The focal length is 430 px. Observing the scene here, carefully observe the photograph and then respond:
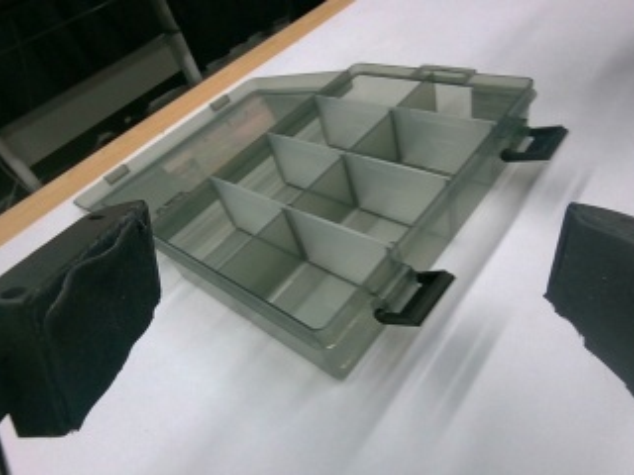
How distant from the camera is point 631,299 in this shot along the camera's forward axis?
72 millimetres

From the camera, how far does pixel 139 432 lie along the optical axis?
0.635 ft

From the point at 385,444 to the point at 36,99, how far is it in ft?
6.058

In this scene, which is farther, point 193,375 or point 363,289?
point 193,375

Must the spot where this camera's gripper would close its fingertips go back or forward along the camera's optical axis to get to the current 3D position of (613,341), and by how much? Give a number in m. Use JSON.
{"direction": "back", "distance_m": 0.033}

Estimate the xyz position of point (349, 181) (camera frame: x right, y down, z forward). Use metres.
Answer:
(0.019, -0.033, 0.248)

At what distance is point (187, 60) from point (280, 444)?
6.176ft

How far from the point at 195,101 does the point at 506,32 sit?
33.5cm

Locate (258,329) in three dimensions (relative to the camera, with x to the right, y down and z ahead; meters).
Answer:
(-0.030, 0.047, 0.219)

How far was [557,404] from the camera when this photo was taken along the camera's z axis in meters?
0.158

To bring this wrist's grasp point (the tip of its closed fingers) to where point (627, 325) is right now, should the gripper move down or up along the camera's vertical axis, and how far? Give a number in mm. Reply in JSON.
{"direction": "down", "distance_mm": 20}

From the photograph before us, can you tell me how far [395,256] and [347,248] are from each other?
3.2 centimetres

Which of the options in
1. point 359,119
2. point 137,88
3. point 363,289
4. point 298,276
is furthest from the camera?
point 137,88

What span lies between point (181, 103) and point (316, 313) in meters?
0.386

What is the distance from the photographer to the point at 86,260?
6.7 centimetres

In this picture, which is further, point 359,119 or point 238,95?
point 238,95

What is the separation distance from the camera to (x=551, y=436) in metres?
0.151

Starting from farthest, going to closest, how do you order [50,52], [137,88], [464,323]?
[137,88], [50,52], [464,323]

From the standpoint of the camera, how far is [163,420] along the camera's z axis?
0.639ft

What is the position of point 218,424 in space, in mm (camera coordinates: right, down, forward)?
(-43, 81, 187)

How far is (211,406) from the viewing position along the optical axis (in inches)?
7.64

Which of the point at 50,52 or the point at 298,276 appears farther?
the point at 50,52

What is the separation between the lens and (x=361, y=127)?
0.938 ft

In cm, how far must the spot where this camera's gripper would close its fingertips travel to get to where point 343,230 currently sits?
8.7

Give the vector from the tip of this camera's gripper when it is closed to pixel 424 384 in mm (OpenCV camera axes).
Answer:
(38, 65, 68)

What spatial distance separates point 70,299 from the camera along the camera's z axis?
0.063 metres

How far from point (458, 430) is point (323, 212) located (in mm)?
127
